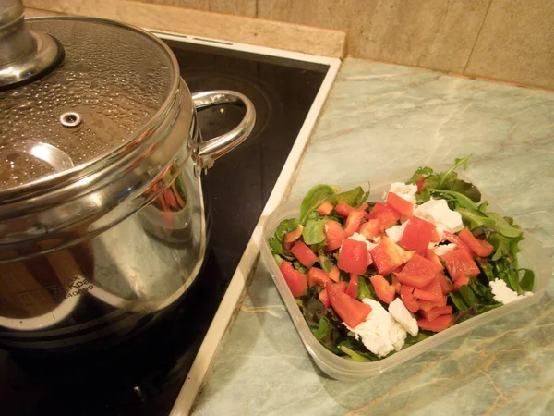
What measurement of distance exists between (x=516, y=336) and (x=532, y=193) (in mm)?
304

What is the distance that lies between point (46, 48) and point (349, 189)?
45 cm

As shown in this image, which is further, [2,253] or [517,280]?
[517,280]

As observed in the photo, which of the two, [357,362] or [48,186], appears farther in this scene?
[357,362]

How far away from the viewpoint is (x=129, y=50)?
1.57 feet

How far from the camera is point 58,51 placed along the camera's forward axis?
17.4 inches

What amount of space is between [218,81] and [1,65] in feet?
1.98

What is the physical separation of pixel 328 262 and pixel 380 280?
8 centimetres

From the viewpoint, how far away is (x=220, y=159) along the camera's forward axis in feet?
2.63

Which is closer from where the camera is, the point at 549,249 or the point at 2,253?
the point at 2,253

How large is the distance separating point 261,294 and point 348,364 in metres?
0.17

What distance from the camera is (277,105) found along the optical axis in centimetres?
91

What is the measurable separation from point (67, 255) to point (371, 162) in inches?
23.2

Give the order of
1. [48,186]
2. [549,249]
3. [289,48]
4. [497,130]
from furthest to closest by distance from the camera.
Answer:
[289,48], [497,130], [549,249], [48,186]

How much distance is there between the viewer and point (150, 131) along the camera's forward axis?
38cm

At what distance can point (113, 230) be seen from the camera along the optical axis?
38 centimetres

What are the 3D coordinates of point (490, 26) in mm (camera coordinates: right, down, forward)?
(455, -386, 891)

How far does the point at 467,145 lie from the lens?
0.85 metres

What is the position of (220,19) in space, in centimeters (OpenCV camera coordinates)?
(-14, -47, 104)

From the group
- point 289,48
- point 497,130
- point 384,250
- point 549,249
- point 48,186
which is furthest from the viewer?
point 289,48

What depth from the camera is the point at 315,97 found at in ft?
3.06

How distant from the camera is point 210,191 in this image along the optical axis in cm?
75

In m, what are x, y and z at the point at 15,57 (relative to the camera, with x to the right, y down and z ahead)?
(-0.25, -0.14, 0.40)
